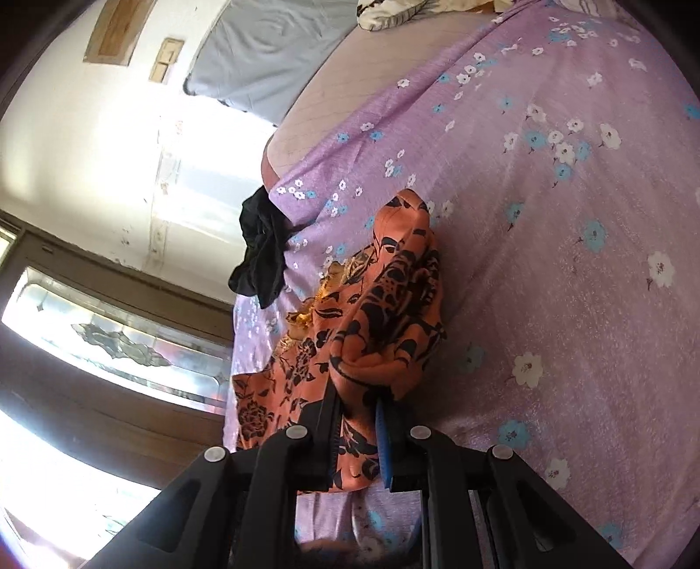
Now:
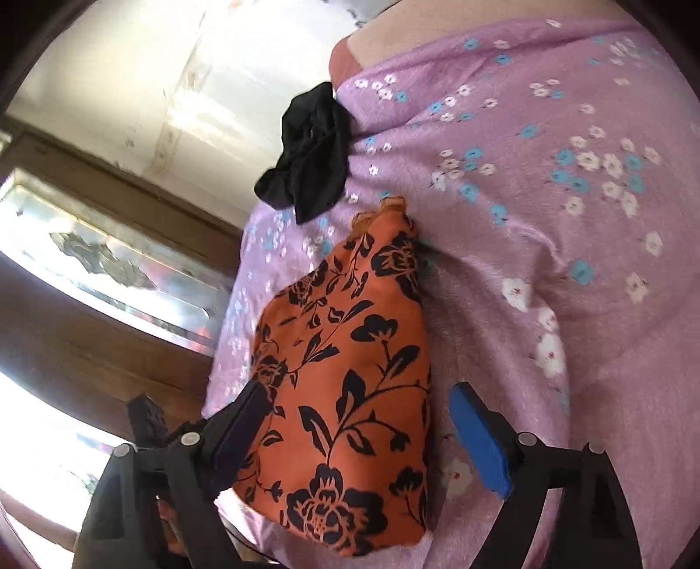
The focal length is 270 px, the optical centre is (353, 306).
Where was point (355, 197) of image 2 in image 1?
[289, 287]
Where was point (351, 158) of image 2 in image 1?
[286, 253]
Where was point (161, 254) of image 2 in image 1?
[171, 336]
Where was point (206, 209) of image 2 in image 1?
[202, 292]
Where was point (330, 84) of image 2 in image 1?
[265, 189]
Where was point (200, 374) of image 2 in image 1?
[217, 430]
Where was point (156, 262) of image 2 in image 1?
[168, 343]
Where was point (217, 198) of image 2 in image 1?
[210, 281]
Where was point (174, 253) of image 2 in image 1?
[182, 333]
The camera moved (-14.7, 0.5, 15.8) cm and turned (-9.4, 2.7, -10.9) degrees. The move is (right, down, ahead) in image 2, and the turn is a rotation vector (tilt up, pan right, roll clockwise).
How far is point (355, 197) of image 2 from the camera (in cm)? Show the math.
Match in image 1: (289, 287)
Lens distortion: too large to triangulate
Depth ≈ 38.6 cm
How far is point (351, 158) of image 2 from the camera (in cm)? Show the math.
Match in image 1: (286, 253)
Lens distortion: too large to triangulate
Depth ≈ 42.0 cm
